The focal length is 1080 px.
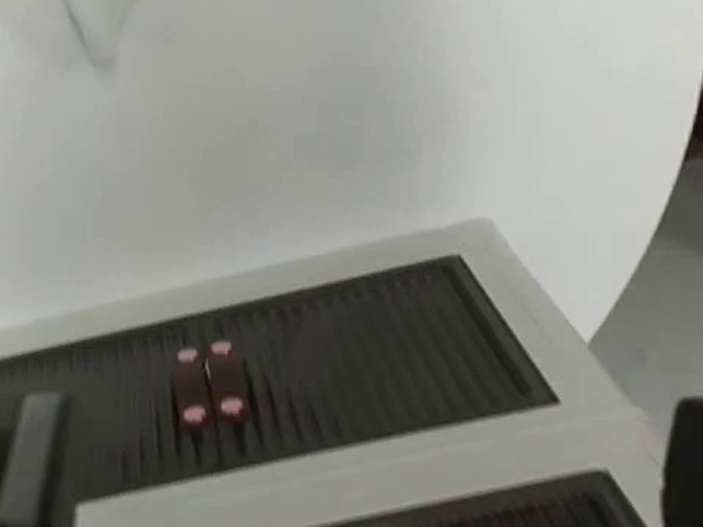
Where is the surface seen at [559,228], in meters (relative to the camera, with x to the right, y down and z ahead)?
(0.153, -0.025, 0.857)

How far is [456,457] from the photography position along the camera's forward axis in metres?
0.589

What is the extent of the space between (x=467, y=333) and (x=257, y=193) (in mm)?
197

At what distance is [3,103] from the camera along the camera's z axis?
2.444ft

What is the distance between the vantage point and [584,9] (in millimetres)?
791

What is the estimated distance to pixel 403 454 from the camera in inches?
23.51

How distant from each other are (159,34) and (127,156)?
0.299ft

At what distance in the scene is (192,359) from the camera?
71.6cm

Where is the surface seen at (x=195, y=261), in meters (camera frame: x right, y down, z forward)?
(-0.119, -0.002, 0.817)

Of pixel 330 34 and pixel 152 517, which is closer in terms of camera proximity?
pixel 152 517

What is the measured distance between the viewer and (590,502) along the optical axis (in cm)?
55.2

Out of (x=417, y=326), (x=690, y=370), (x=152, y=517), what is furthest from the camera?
(x=690, y=370)

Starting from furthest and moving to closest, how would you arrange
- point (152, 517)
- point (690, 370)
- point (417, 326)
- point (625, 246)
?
point (690, 370) > point (625, 246) > point (417, 326) > point (152, 517)

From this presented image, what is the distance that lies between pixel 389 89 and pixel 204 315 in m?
0.209

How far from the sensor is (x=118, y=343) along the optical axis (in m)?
0.764

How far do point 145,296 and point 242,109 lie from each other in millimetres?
162

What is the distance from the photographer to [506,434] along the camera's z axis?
60.3 cm

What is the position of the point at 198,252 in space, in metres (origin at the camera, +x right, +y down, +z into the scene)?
(-0.116, -0.009, 0.814)

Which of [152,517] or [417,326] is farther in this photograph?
[417,326]

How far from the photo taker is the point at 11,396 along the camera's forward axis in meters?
0.721

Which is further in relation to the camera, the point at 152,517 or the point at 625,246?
the point at 625,246

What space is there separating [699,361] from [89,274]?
645mm

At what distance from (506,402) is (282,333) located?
6.85 inches
